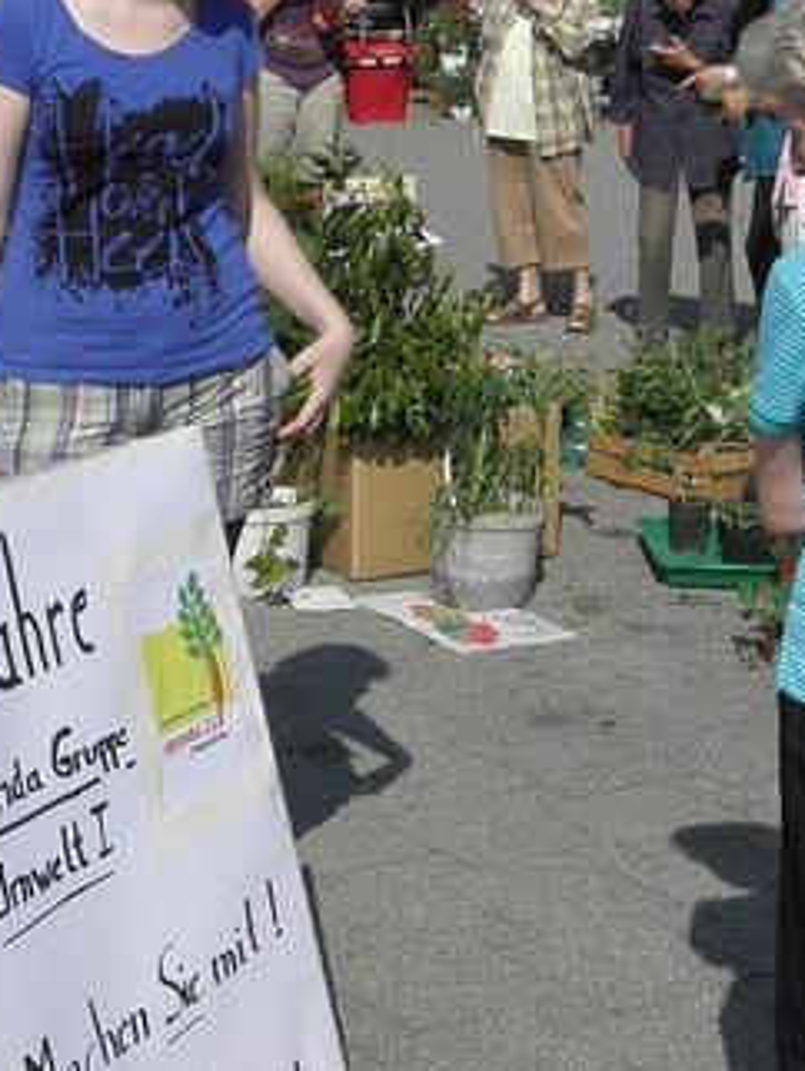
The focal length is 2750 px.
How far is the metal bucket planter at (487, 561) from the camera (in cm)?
697.7
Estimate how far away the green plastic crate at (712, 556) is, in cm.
735.9
